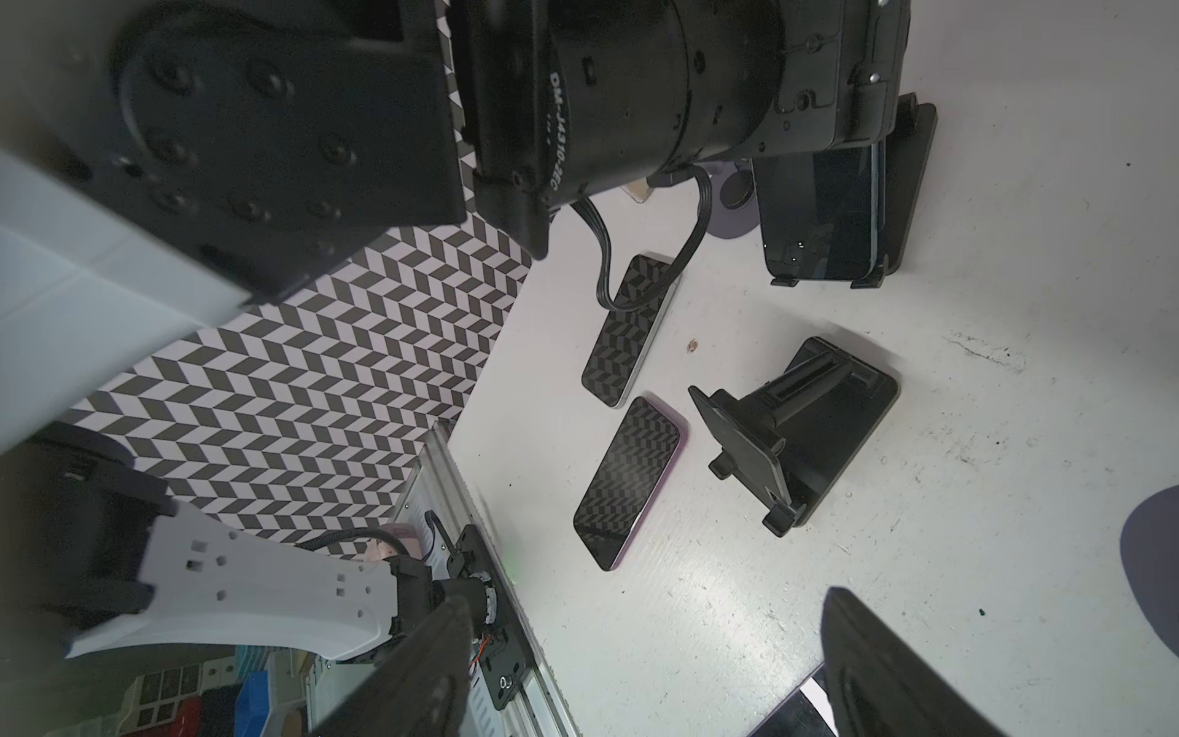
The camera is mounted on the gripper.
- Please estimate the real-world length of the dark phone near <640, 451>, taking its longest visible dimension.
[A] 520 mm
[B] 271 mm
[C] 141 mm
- C
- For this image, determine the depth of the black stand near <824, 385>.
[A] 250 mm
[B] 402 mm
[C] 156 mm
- A
